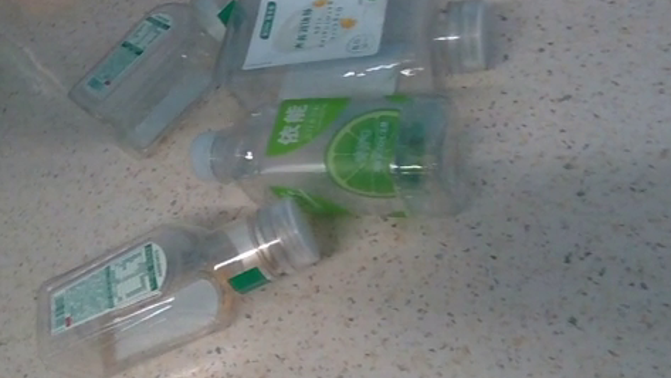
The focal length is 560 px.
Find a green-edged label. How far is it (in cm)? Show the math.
Location: (253, 279)
Endpoints: (233, 288), (263, 273)
Apparent size = √((263 - 233)² + (288 - 273)²) = 34 px
Actual size ≈ 1.8 cm
Depth = focal length × actual size / apparent size = 560 × 1.8 / 34 = 29.6 cm
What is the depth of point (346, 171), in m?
0.282
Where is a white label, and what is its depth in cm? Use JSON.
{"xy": [328, 23], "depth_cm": 33.5}
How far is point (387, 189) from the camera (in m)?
0.279
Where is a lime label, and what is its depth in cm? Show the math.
Location: (363, 145)
Endpoints: (359, 193), (364, 114)
Apparent size = √((364 - 359)² + (193 - 114)²) = 79 px
Actual size ≈ 4.1 cm
Depth = focal length × actual size / apparent size = 560 × 4.1 / 79 = 29.1 cm
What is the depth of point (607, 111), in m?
0.296
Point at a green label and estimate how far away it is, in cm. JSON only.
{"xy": [304, 120], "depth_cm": 30.2}
